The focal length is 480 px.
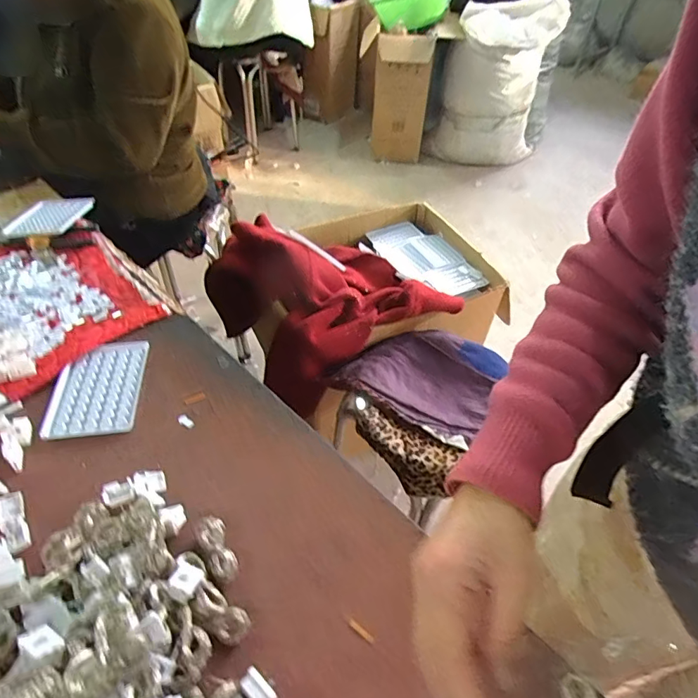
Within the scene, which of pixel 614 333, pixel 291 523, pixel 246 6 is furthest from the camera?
pixel 246 6

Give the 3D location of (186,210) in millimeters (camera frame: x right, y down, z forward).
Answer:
(-398, -339, 1173)

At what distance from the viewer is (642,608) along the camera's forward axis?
38.9cm

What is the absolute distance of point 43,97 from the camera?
34.53 inches

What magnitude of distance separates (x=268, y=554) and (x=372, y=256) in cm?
79.4

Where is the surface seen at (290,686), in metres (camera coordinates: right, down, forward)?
(-0.045, 0.259, 0.367)

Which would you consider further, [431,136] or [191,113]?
[431,136]

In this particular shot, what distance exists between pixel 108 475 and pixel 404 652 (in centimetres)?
33.0

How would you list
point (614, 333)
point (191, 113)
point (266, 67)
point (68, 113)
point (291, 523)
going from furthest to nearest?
point (266, 67), point (191, 113), point (68, 113), point (291, 523), point (614, 333)

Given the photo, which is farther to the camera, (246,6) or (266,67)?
(266,67)

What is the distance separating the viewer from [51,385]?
56.2 centimetres

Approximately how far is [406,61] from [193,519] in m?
2.379

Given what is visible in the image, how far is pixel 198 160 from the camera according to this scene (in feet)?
3.905

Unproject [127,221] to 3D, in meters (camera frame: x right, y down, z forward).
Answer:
(-0.493, -0.285, 1.066)

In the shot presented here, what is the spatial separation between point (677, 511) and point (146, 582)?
0.389 metres

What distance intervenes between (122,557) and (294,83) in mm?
2608

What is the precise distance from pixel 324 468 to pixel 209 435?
13.6 centimetres

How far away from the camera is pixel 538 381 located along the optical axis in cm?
31.8

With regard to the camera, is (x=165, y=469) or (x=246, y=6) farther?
(x=246, y=6)

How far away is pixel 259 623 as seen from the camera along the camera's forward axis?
0.396 meters

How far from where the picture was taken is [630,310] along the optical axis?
1.080 feet

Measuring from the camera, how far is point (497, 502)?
0.283m

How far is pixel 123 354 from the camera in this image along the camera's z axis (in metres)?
0.592
